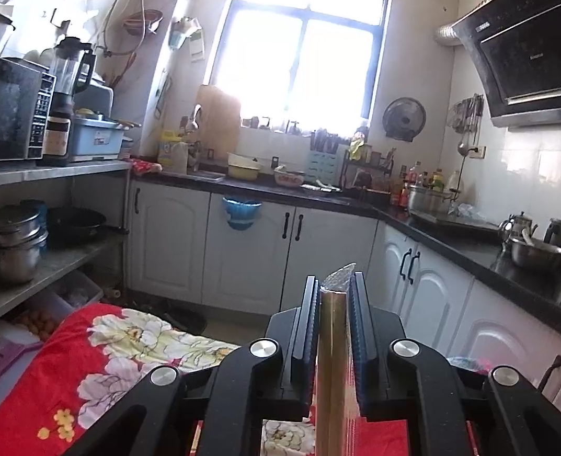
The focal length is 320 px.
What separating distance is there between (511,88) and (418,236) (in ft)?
2.86

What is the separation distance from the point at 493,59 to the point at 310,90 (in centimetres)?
120.4

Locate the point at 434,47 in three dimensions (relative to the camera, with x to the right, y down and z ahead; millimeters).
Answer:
(1058, -1293, 1841)

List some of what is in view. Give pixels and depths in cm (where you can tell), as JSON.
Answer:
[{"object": "metal shelf", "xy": [18, 176]}, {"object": "clear plastic sleeve", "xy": [332, 401]}, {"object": "red floral cloth", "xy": [86, 380], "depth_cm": 33.8}]

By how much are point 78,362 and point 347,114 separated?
2.06 meters

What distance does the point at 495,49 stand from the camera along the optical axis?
1.04m

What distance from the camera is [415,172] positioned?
5.436 feet

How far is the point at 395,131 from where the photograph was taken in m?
1.94

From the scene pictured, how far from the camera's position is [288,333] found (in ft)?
0.30

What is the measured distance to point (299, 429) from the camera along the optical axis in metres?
0.34

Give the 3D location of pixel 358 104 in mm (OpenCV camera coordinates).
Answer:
(514, -838, 2024)

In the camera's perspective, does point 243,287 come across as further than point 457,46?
No

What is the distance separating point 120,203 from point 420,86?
6.491 feet

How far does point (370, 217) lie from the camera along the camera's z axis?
1520 mm

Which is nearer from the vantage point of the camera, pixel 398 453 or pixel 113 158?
pixel 398 453

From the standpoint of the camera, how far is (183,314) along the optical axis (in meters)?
1.59

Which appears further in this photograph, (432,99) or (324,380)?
(432,99)

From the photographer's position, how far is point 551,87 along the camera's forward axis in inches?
32.72
